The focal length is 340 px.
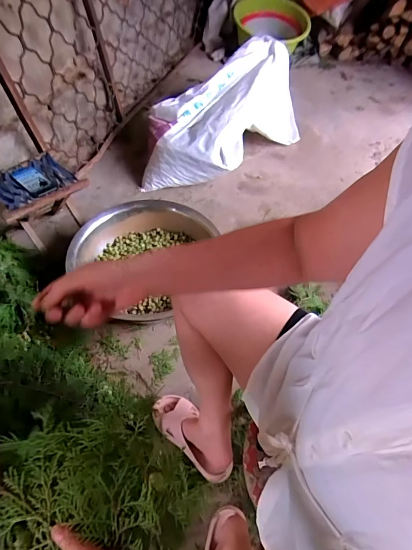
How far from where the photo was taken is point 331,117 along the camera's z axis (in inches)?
70.03

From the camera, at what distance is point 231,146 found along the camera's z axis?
1.265 metres

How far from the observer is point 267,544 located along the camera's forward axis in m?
0.483

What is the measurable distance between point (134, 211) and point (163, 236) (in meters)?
0.123

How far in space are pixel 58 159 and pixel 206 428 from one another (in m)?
1.164

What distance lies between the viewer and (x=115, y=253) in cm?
108.8

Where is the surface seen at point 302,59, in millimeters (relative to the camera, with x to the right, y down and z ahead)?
(580, -1298, 2032)

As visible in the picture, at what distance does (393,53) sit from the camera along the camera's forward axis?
198.6 cm

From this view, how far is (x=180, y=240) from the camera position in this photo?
1.145 meters

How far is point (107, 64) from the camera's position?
4.669ft

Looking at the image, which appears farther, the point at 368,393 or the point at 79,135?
the point at 79,135

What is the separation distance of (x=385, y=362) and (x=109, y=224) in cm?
97.8

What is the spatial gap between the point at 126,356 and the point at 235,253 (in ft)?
2.121

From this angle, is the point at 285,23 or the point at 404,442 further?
the point at 285,23

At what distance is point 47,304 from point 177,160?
39.05 inches

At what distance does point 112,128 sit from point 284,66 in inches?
32.59

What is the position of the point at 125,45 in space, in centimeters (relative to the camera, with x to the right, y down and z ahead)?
(-39.5, -112.5, 165.4)

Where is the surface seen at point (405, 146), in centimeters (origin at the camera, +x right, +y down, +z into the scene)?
(16.3, -10.5, 27.6)

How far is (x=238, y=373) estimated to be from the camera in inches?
24.90

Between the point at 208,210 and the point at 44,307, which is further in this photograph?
the point at 208,210

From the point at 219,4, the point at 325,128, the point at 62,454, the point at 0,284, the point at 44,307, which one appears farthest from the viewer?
the point at 219,4

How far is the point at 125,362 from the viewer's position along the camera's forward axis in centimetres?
94.1

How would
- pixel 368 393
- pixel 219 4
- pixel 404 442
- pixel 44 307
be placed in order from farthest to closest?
1. pixel 219 4
2. pixel 44 307
3. pixel 368 393
4. pixel 404 442
